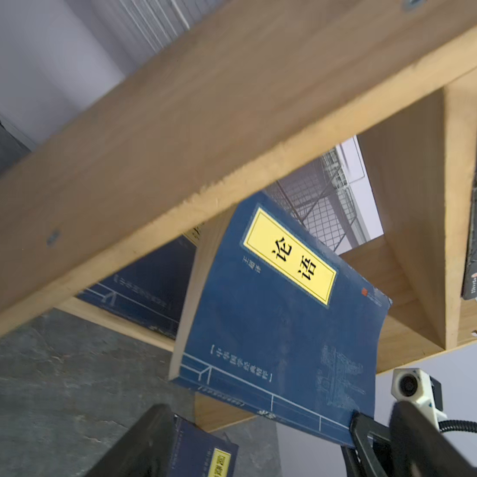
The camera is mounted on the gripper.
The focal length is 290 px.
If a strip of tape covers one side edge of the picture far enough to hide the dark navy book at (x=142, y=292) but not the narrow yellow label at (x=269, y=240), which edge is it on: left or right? left
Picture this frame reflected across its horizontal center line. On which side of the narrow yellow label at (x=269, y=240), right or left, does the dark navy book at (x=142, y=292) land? left
